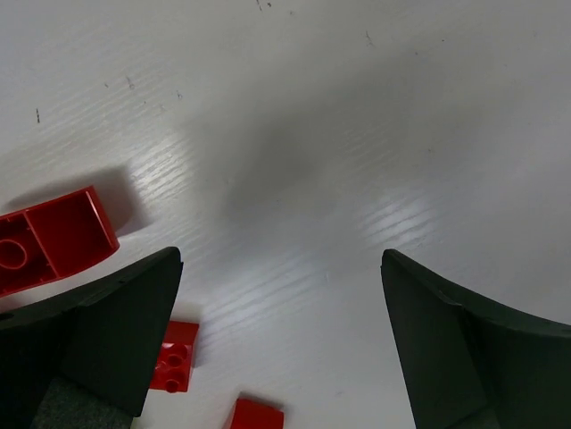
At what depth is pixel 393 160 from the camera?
18.1cm

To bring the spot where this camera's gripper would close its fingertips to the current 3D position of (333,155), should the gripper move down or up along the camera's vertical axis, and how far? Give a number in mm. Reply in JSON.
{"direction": "up", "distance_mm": 47}

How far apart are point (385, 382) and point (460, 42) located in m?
0.198

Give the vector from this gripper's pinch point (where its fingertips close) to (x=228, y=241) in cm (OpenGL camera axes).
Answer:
(-2.9, 0.3, -3.8)

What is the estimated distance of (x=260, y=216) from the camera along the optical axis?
184 mm

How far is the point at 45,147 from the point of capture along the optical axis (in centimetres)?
16.7

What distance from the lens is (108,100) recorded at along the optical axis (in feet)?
0.536

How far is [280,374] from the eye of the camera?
0.213 m

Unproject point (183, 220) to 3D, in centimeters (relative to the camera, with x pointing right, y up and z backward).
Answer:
(-5.7, -0.4, -18.2)

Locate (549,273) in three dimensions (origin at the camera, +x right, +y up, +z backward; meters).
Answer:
(0.152, -0.036, -0.206)

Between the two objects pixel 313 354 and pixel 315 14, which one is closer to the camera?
pixel 315 14

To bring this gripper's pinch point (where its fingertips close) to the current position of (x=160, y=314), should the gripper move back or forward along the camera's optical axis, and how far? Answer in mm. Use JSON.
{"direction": "back", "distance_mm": 21}

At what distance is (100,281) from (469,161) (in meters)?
0.177

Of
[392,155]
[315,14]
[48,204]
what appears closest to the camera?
[48,204]

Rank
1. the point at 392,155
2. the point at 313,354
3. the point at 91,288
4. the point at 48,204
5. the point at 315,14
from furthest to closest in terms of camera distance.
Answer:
the point at 313,354, the point at 392,155, the point at 315,14, the point at 48,204, the point at 91,288

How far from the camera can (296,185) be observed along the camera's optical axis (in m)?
0.181

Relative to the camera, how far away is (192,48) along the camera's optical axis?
0.525 feet

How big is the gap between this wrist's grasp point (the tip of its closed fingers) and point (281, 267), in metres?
0.046

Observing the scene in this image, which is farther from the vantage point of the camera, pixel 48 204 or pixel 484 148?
pixel 484 148

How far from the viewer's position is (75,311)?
3.19 inches

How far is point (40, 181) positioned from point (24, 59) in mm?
56

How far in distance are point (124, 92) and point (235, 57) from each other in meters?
0.055

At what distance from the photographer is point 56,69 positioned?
15.8 centimetres

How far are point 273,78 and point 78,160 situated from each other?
10.3cm

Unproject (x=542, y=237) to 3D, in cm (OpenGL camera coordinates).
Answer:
(14.3, -1.5, -19.9)

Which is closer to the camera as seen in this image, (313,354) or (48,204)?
(48,204)

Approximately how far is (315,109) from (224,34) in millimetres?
54
